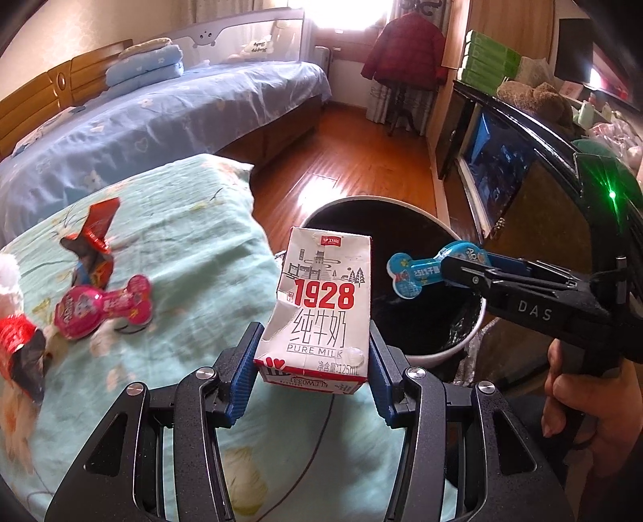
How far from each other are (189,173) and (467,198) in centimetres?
80.4

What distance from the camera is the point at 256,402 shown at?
0.383 ft

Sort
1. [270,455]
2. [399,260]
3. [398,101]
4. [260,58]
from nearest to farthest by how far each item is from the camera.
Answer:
[270,455] < [399,260] < [260,58] < [398,101]

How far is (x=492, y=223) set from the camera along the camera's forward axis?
529mm

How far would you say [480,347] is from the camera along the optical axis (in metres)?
0.40

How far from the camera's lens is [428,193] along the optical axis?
1217 millimetres

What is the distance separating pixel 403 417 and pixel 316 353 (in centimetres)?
4.4

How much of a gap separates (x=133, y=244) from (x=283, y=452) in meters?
0.21

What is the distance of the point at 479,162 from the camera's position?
678 millimetres

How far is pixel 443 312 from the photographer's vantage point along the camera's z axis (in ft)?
0.85

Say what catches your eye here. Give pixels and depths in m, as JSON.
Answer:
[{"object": "pink bone-shaped packet", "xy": [101, 311], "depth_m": 0.131}, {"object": "green bedding", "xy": [193, 257], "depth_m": 0.179}, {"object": "torn red wrapper", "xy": [97, 237], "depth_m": 0.152}, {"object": "round bin", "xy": [462, 345], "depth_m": 0.165}]

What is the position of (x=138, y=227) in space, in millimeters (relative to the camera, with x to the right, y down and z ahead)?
(-168, -36, 200)

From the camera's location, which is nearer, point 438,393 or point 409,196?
point 438,393

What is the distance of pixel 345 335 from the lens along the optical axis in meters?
0.10

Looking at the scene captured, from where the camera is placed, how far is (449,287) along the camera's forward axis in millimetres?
260

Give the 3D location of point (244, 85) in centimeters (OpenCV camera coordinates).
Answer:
(-23.2, -64.5, 70.4)

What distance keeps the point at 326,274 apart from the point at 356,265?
0.02 meters

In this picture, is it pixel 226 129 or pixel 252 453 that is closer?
pixel 252 453
